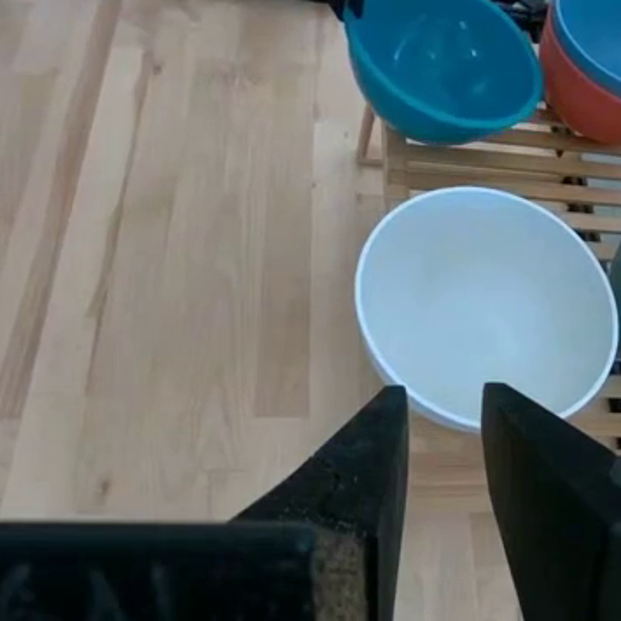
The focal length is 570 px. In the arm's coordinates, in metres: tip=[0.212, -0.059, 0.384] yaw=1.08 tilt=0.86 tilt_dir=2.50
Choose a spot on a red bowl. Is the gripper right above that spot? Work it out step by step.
Red bowl: pixel (607, 107)
Where the gripper would land: (319, 558)
Error right in the image ≈ 0.176 m
Error up in the image ≈ 0.290 m
Image right, in the arm's axes = (cos(yaw), sin(yaw)) = (cos(1.08), sin(1.08)) = (0.471, 0.882)
Image up, in the arm's axes = (-sin(yaw), cos(yaw)) = (-0.882, 0.471)
Move = error right × image right + error up × image up = 0.176 × (0.471, 0.882) + 0.290 × (-0.882, 0.471) = (-0.173, 0.292) m
New position = tip + move = (0.212, -0.059) + (-0.173, 0.292) = (0.039, 0.233) m
Length of the move = √((-0.173)² + 0.292²) = 0.339 m
Lined up (within 0.02 m)? 0.339 ≥ 0.02, so no
